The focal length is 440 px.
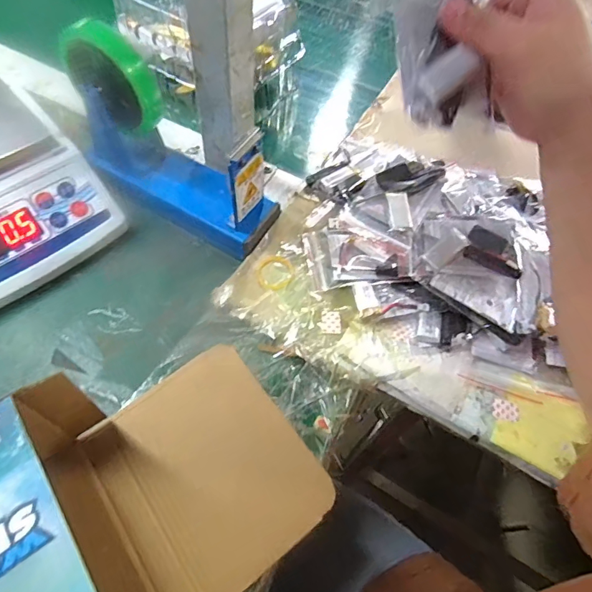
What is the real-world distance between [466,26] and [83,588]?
12.83 inches

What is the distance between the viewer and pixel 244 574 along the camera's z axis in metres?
0.282

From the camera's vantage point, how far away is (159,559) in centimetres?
28.6

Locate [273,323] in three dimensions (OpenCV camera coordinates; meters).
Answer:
(-0.019, 0.022, 0.369)

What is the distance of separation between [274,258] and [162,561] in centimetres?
24.2

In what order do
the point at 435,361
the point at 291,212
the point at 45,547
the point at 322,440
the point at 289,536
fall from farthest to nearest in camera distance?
the point at 291,212 → the point at 435,361 → the point at 322,440 → the point at 289,536 → the point at 45,547

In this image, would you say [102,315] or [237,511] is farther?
[102,315]

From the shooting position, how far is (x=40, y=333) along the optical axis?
1.168ft

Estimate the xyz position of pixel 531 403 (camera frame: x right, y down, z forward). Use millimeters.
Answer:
(182, 83, 354)

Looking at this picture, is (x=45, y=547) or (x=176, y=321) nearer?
(x=45, y=547)

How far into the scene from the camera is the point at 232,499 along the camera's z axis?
0.984 feet

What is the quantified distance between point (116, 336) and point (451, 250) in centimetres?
29.3

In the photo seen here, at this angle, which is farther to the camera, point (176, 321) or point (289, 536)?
point (176, 321)

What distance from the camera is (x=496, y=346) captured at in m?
0.371

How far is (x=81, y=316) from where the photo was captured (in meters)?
0.369

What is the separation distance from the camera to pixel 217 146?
0.417m

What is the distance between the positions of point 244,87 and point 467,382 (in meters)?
0.315

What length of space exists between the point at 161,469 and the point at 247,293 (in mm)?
151

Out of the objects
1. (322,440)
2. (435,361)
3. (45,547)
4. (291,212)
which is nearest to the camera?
(45,547)

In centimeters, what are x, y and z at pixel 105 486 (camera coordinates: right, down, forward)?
(-13.2, 13.1, 30.3)

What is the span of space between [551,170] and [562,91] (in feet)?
0.153

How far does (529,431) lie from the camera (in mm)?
344

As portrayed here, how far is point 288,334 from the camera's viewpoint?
14.40 inches
